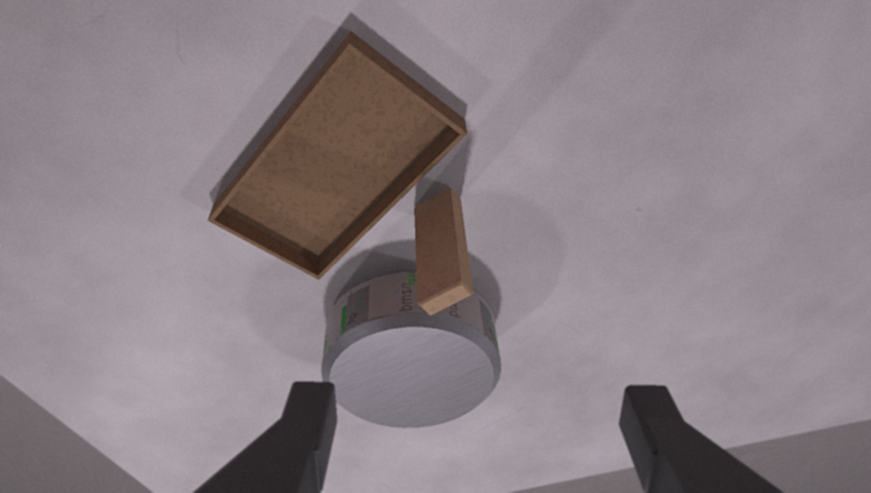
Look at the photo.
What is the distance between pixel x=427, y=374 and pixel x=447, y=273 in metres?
0.08 m
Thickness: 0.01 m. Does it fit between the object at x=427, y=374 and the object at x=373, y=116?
Yes
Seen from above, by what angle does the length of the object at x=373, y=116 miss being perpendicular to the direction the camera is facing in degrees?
49 deg
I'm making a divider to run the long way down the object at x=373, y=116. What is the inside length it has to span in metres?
0.09 m
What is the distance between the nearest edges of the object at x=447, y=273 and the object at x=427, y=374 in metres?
0.03 m
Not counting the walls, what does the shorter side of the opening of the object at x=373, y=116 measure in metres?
0.05 m
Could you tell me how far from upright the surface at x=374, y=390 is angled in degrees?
90 deg
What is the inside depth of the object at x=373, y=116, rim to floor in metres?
0.01 m
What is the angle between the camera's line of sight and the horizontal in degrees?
49 deg
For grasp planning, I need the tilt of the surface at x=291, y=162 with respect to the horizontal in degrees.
0 deg
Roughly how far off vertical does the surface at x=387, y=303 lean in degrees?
0 deg
